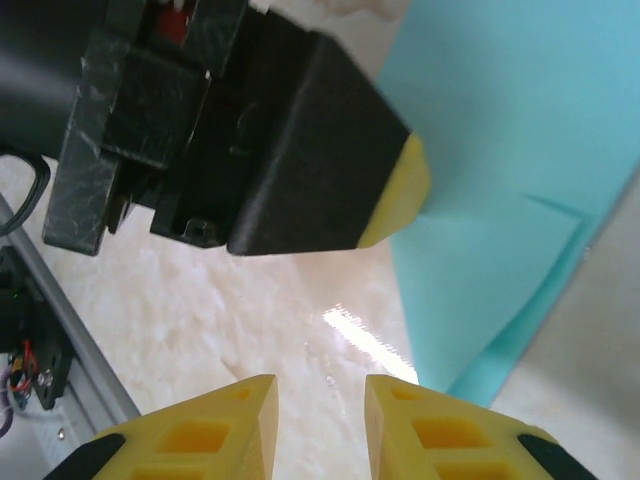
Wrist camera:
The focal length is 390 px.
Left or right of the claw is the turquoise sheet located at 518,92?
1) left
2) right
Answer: 2)
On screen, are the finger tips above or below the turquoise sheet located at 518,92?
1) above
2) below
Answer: 2)
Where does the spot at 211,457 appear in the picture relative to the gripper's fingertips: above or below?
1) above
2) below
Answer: 2)
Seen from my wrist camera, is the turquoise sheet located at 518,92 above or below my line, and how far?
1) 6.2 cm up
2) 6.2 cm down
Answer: 1)
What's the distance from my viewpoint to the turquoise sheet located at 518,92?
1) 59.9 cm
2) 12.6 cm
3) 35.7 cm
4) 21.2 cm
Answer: 2)
